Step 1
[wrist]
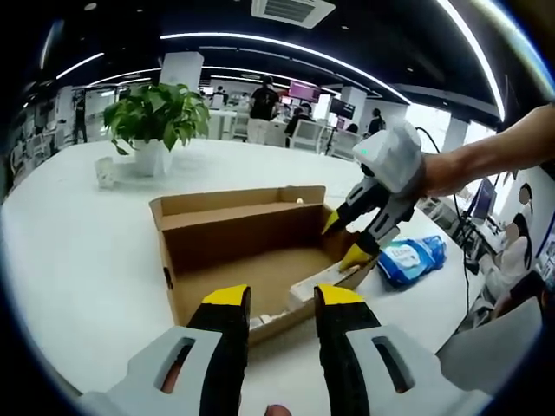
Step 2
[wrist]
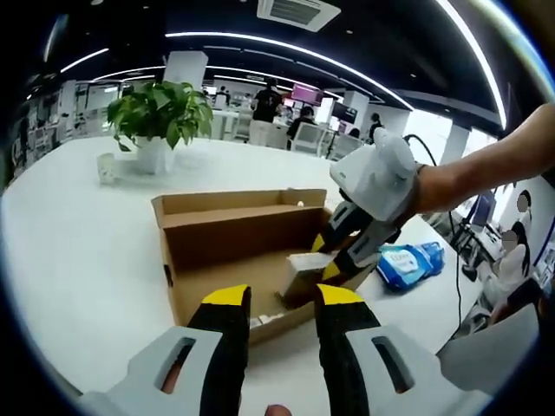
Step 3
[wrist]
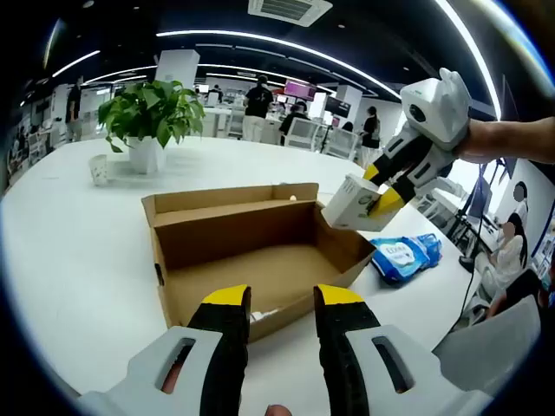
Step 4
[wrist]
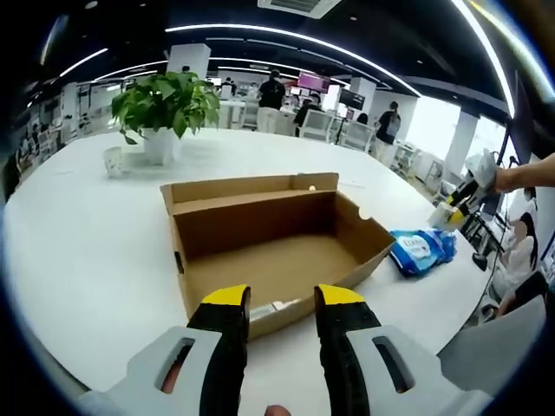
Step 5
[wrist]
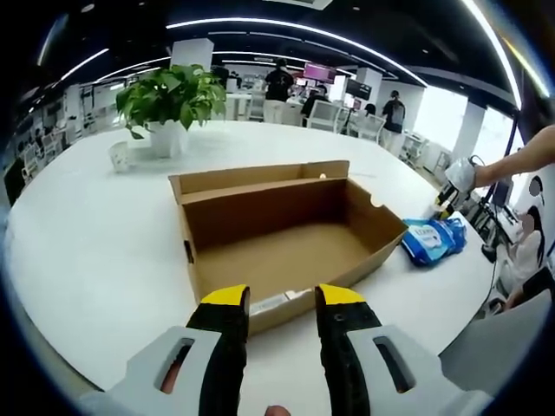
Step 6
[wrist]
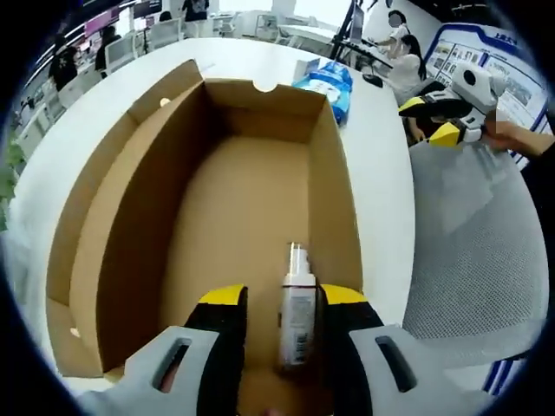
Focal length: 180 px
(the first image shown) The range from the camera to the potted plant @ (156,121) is 36 cm.
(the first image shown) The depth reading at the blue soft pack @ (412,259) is 34 cm.
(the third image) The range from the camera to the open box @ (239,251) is 30 cm.
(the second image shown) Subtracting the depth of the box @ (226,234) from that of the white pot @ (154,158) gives 19 cm.
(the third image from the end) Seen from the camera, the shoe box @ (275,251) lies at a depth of 30 cm.
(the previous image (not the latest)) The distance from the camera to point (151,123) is 37 cm.
